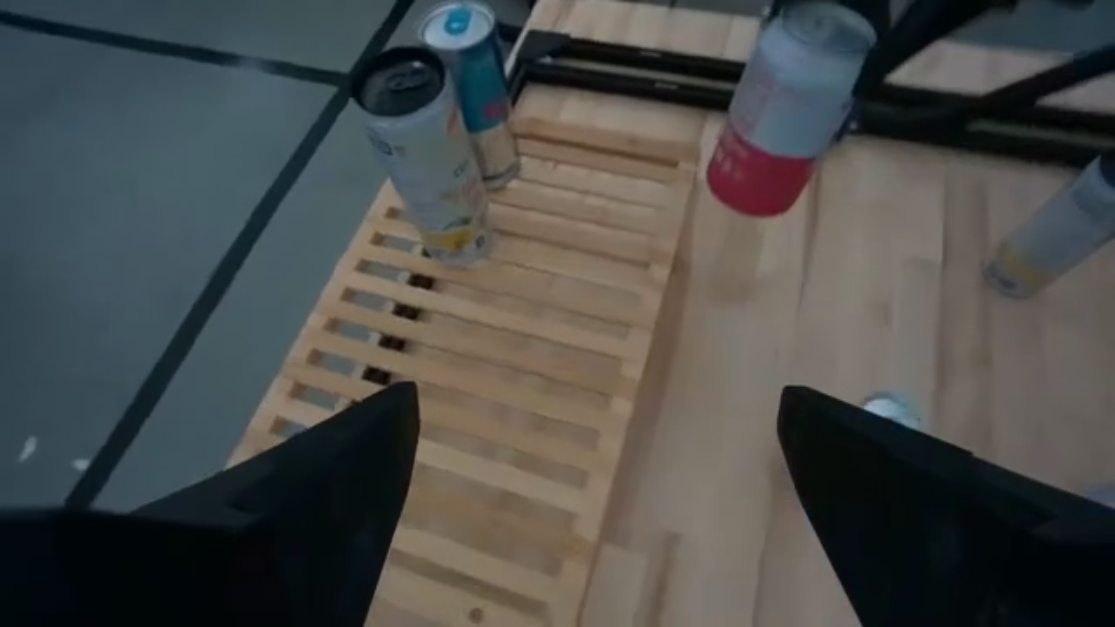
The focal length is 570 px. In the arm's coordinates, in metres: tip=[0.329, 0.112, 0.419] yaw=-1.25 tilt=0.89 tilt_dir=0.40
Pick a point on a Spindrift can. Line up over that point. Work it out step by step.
Spindrift can: pixel (466, 37)
Going straight down, the gripper lands at: (622, 601)
Gap right in the image ~ -0.084 m
Gap up in the image ~ 0.304 m
Image right, in the arm's axes = (cos(yaw), sin(yaw)) = (cos(-1.25), sin(-1.25)) = (0.315, -0.949)
Image up, in the arm's axes = (-sin(yaw), cos(yaw)) = (0.949, 0.315)
Move = gap right * image right + gap up * image up = -0.084 * (0.315, -0.949) + 0.304 * (0.949, 0.315) = (0.262, 0.175) m
Target = tip + move = (0.329, 0.112) + (0.262, 0.175) = (0.591, 0.287) m
Distance to move = sqrt(0.262**2 + 0.175**2) = 0.315 m
Lined up already (within 0.02 m)? 0.315 >= 0.02, so no
